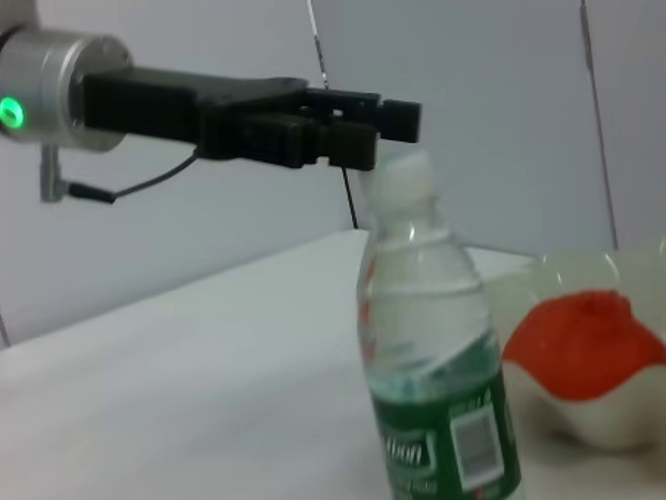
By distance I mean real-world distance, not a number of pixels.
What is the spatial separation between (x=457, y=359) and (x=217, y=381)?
0.340m

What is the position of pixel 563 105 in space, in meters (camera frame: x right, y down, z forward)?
(0.183, -0.115, 0.704)

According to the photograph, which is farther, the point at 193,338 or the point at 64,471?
the point at 193,338

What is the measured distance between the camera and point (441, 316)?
363 millimetres

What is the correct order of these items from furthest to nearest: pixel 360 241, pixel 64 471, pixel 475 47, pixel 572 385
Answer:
pixel 360 241 → pixel 475 47 → pixel 64 471 → pixel 572 385

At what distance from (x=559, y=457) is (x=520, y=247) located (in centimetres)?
36.5

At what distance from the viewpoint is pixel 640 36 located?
62.1cm

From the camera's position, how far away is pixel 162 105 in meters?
0.399

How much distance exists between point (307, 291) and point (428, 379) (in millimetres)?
486

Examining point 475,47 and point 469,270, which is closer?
point 469,270

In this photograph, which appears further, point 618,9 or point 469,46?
point 469,46

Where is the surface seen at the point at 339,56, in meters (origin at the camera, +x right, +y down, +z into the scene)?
(0.007, -0.209, 0.959)

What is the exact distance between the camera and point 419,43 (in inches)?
32.87

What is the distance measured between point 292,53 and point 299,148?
629 mm

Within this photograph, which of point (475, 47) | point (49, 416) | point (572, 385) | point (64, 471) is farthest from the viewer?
point (475, 47)

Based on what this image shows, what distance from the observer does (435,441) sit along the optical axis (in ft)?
1.215

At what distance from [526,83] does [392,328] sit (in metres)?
0.424

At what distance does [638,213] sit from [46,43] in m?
0.453

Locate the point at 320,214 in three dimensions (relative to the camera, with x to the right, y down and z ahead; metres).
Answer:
(-0.015, -0.041, 1.036)

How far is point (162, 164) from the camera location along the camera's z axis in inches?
36.69

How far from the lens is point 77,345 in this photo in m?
0.830

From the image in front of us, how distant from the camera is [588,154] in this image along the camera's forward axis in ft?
2.298

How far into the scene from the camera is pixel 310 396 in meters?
0.608
